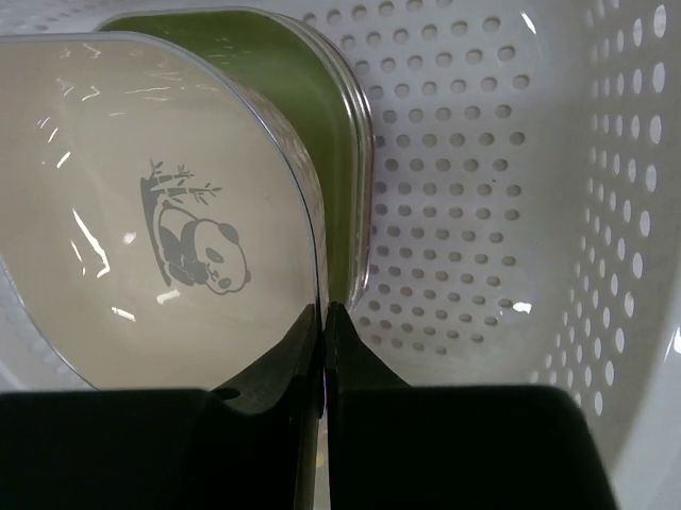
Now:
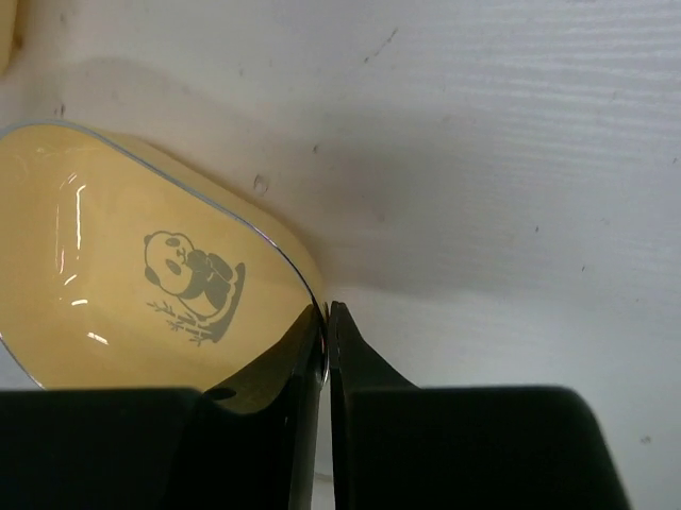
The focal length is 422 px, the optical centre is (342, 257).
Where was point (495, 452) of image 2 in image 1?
on the gripper
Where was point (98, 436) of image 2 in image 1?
on the gripper
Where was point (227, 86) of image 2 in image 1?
out of view
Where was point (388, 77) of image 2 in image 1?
out of view
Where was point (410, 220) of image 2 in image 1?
out of view
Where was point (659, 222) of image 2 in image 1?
out of view
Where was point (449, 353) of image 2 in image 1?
out of view
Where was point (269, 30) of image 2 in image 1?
out of view
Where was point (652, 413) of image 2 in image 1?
out of view
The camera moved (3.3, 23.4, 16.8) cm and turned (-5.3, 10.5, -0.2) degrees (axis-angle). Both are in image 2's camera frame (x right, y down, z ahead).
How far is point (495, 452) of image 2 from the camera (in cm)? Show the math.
In image 1: it moves with the camera, so can't triangulate
Estimated depth ≈ 3.0 cm
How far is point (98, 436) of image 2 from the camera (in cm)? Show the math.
In image 1: it moves with the camera, so can't triangulate
Estimated depth ≈ 3.1 cm
